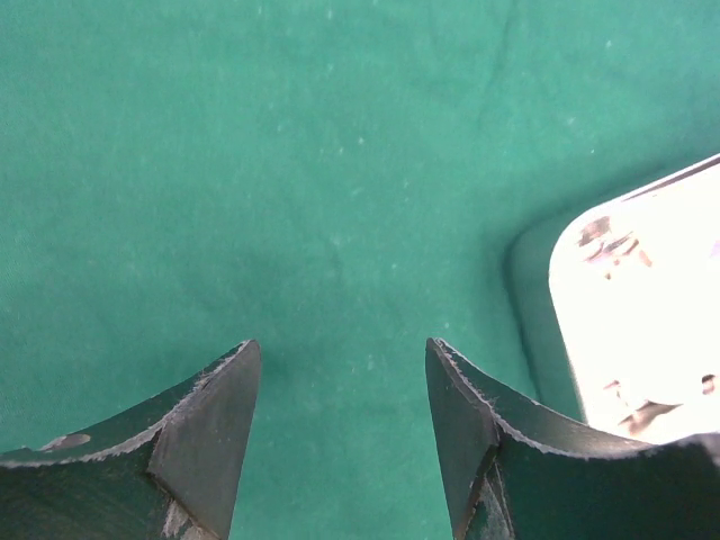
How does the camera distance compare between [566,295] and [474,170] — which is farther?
[566,295]

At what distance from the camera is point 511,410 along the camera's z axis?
86 millimetres

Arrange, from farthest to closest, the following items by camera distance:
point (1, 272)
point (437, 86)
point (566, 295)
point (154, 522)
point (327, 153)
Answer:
point (566, 295)
point (437, 86)
point (327, 153)
point (1, 272)
point (154, 522)

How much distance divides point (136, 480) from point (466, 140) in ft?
0.750

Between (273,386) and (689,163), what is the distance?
1.089 feet

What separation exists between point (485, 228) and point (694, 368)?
0.662ft

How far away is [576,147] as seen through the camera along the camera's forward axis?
27.8 centimetres

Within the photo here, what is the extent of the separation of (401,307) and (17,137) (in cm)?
18.1

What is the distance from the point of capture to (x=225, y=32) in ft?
0.647

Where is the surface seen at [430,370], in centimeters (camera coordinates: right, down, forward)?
(2.0, 3.1, 13.9)

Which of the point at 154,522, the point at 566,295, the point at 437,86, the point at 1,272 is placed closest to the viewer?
the point at 154,522

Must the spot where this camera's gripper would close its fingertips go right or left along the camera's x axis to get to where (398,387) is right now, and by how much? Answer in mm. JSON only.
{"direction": "right", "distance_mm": 25}

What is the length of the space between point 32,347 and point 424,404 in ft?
0.596

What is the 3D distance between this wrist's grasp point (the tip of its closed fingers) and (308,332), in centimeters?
6.8

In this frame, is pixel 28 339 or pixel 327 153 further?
pixel 327 153

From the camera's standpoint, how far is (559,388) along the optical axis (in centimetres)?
24.9

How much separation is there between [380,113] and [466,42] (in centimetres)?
7.1

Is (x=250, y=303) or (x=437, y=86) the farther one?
(x=437, y=86)

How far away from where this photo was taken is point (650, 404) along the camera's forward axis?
29.8 cm

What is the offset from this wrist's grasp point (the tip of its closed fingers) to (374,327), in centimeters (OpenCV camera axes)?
(1.2, 0.4, 7.8)

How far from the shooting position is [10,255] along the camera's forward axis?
0.169 metres

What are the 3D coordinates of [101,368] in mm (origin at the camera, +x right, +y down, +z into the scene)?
(-110, 39, 181)

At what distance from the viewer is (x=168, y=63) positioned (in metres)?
0.189

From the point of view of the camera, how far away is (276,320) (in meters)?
0.208

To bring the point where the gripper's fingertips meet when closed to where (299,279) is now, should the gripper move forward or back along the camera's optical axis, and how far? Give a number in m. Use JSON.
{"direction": "forward", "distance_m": 0.064}

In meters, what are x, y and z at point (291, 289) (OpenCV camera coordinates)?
(-0.036, 0.008, 0.210)

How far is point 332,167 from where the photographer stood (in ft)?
0.713
